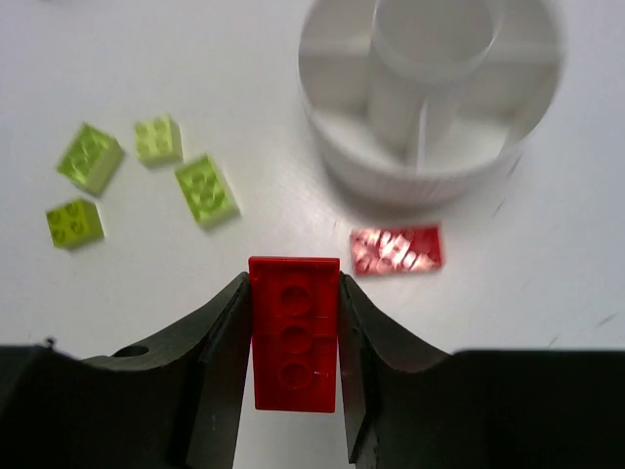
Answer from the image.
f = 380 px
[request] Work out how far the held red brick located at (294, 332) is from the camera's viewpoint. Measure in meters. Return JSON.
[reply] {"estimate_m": 0.142}
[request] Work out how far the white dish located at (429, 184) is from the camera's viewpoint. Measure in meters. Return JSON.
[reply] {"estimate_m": 0.205}
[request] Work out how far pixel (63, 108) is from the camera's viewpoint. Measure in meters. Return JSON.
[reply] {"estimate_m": 0.342}
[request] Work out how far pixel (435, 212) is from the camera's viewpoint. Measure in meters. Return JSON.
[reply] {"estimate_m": 0.293}
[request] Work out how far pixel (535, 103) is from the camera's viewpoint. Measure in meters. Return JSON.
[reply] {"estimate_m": 0.233}
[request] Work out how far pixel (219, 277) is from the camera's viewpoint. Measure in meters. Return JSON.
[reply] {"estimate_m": 0.303}
